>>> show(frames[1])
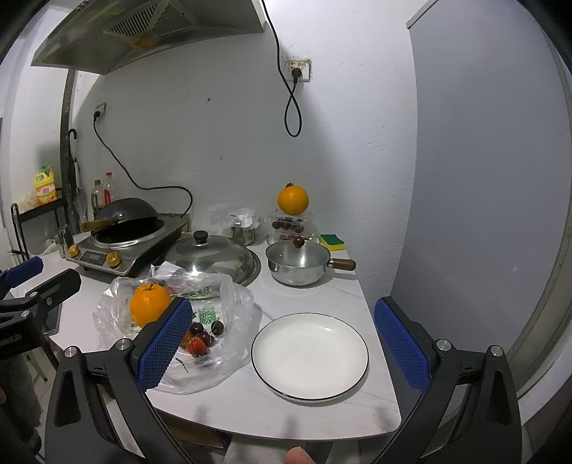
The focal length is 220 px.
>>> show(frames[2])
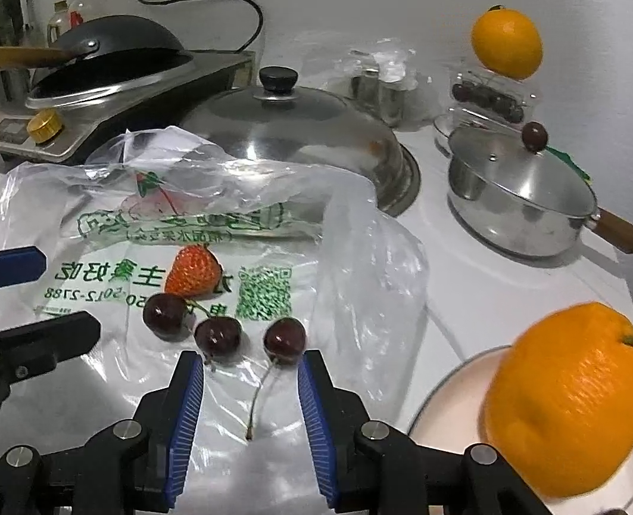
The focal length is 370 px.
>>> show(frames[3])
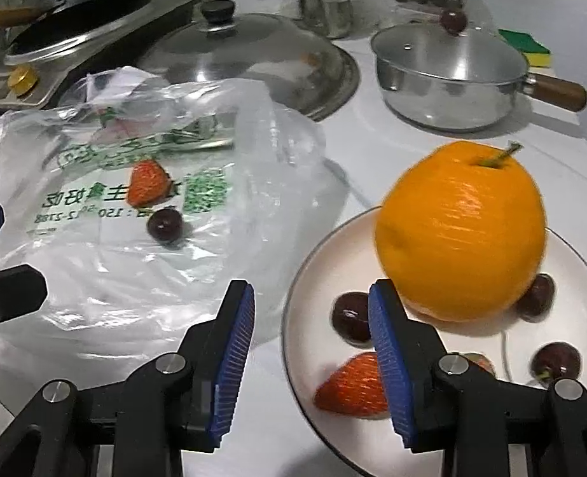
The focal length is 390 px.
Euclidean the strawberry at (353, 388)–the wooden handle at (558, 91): 33.5 cm
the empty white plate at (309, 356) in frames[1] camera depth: 32.5 cm
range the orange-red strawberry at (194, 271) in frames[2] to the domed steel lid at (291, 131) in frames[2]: 18.3 cm
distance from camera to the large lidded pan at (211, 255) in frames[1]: 55.6 cm
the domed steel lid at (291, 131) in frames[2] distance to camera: 34.3 cm
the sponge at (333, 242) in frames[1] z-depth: 76.6 cm
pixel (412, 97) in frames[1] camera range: 61.7 cm
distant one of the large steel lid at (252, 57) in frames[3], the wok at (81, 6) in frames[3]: the wok
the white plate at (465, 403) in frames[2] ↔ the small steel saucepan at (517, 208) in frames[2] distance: 17.5 cm
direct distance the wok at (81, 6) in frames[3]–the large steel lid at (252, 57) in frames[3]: 37.4 cm
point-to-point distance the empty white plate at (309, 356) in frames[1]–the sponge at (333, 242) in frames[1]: 49.3 cm
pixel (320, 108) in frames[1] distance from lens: 68.1 cm
